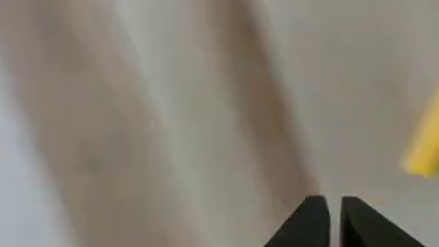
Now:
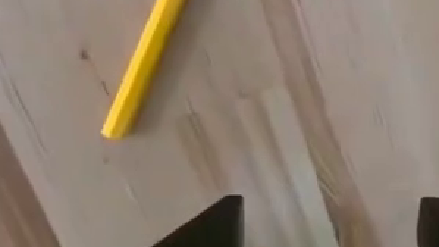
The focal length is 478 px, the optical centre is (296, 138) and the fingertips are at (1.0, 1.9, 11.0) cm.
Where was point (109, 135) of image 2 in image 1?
[411, 174]
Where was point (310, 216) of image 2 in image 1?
out of view
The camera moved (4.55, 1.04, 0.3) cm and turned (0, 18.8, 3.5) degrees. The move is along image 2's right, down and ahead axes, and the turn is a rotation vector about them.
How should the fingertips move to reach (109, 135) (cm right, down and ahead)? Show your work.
Same point in image 1: (411, 174)
Lens distortion: small
Corrected for the turn = (411, 174) rotated by (0, -18.8, -3.5) degrees = (254, 171)
Shift in x = 254 − 109 = 145 px
Pixels from centre = 254 − 296 = -42 px
Depth = (focal length × move right − pixels from centre × move ahead) ÷ shift = (478 × 4.55 − (-42) × 0.3) ÷ 145 = (2174.9 − (-12.6)) ÷ 145 = 2187.5 ÷ 145 = 15.1 cm
Right of the camera = (x − centre x) × depth ÷ focal length = (109 − 296) × 15.1 ÷ 478 = -5.9 cm
Down from the camera = (y − centre y) × depth ÷ focal length = (135 − 138) × 15.1 ÷ 478 = -0.1 cm
From the fingertips = (right, down, depth) − fingertips = (-5.9, -0.1, 15.1) − (1.0, 1.9, 11.0) = (-6.9, -2.0, 4.1) cm
Between the fingers? no
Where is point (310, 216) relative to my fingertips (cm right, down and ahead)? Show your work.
Same point in image 1: out of view, so can't triangulate
Estimated depth ≈ 17.4 cm
Right of the camera = (x − centre x) × depth ÷ focal length = (310 − 296) × 17.4 ÷ 478 = 0.5 cm
Down from the camera = (y − centre y) × depth ÷ focal length = (216 − 138) × 17.4 ÷ 478 = 2.8 cm
From the fingertips = (right, down, depth) − fingertips = (0.5, 2.8, 17.4) − (1.0, 1.9, 11.0) = (-0.5, 0.9, 6.4) cm
Between the fingers? no
